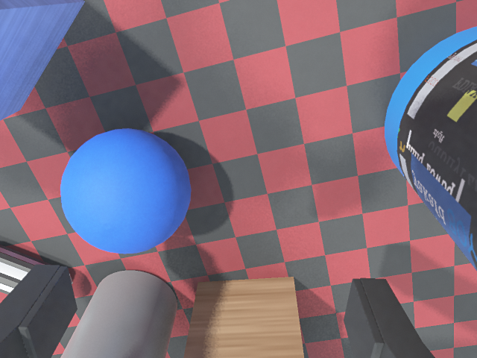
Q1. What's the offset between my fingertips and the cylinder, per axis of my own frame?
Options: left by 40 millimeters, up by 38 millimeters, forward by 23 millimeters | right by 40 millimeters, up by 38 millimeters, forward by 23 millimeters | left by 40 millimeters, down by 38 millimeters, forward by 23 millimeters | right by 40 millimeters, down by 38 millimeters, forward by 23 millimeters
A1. left by 40 millimeters, down by 38 millimeters, forward by 23 millimeters

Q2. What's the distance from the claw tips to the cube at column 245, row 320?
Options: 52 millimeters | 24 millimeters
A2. 52 millimeters

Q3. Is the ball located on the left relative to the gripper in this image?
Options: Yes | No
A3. Yes

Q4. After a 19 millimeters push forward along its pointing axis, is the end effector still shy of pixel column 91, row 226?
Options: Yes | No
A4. No

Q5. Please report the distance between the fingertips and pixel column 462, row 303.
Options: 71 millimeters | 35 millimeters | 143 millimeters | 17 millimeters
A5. 143 millimeters

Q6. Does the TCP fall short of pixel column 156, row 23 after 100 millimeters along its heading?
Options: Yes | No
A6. No

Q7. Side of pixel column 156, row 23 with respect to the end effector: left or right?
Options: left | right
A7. left

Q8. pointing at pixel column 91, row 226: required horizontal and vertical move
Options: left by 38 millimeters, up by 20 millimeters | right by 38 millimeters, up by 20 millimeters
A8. left by 38 millimeters, up by 20 millimeters

